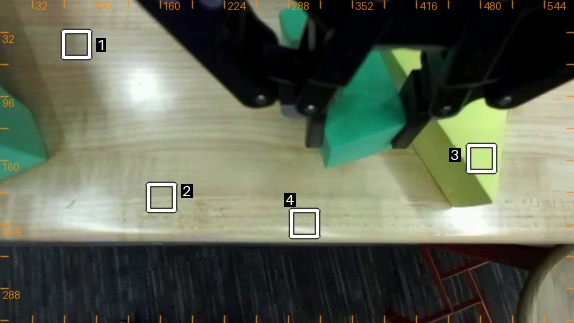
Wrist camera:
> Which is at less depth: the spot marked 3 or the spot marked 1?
the spot marked 3
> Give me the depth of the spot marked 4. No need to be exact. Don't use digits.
twenty-three centimetres
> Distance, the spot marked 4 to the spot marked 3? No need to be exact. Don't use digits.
twelve centimetres
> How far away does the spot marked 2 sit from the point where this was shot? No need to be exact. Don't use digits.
twenty-three centimetres
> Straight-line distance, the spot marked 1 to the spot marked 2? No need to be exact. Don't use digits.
fourteen centimetres
